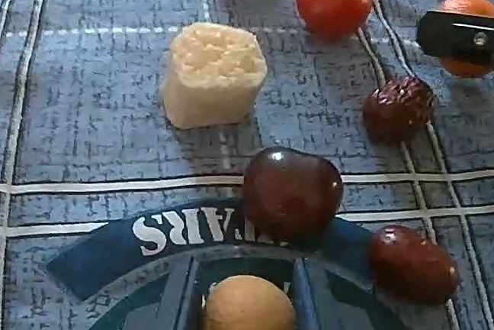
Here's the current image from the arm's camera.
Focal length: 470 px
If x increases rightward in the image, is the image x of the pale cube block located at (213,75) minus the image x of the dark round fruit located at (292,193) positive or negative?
negative
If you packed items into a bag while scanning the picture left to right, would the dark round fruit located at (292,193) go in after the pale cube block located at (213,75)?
yes
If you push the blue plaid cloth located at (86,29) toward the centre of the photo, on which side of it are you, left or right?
left
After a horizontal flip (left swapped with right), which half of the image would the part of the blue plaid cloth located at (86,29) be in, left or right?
right
